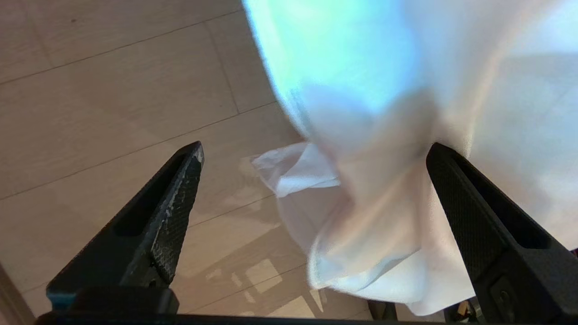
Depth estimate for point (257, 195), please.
That's 0.727 m.

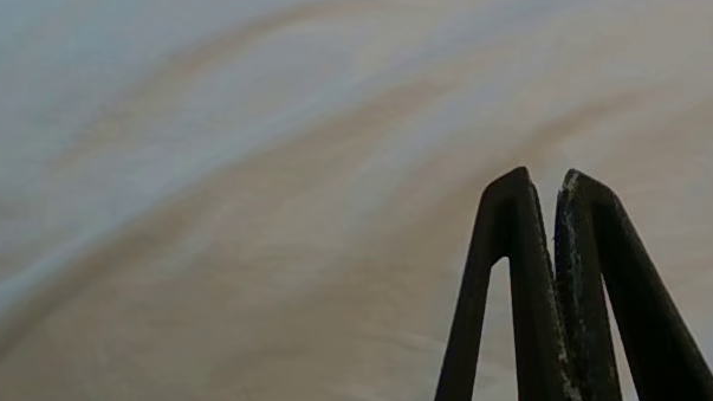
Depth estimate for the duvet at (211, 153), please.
That's 0.378 m.

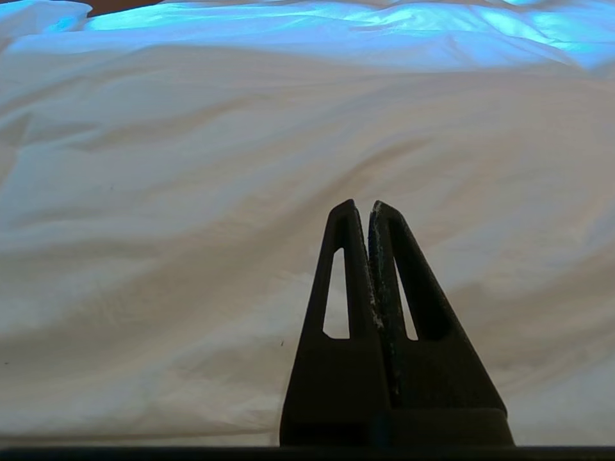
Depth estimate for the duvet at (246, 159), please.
That's 0.375 m.

